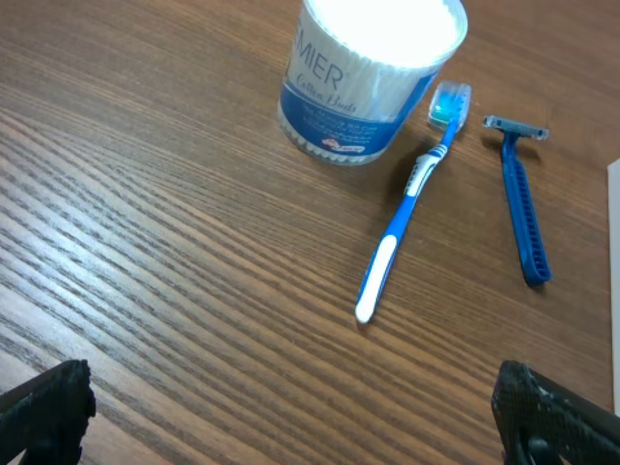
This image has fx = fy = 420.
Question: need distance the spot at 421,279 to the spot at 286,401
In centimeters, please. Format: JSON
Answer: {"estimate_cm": 9.6}

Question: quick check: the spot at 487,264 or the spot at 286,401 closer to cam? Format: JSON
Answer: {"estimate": "spot at 286,401"}

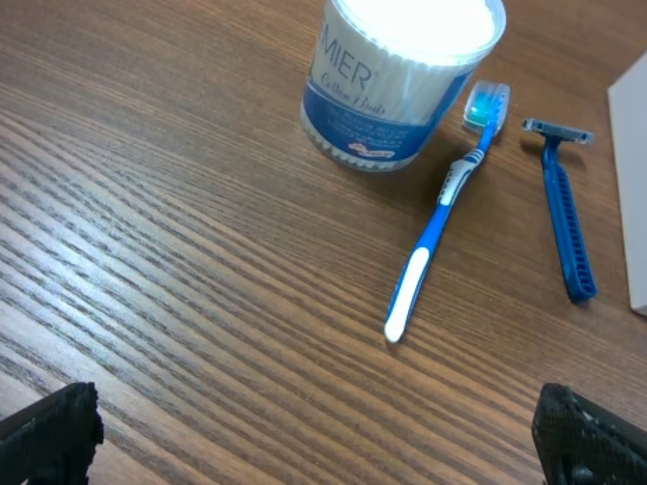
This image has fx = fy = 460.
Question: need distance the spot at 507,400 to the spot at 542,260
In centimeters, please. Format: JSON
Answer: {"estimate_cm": 8.3}

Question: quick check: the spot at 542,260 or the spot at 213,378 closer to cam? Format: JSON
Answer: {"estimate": "spot at 213,378"}

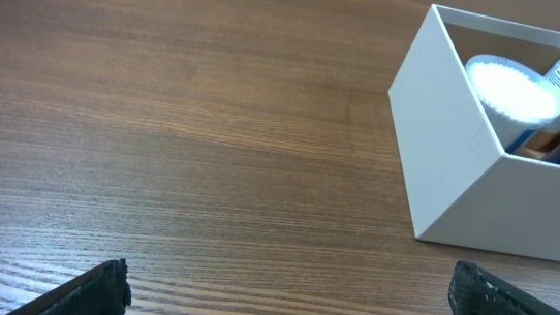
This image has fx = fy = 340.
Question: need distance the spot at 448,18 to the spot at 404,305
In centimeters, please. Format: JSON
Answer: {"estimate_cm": 25.1}

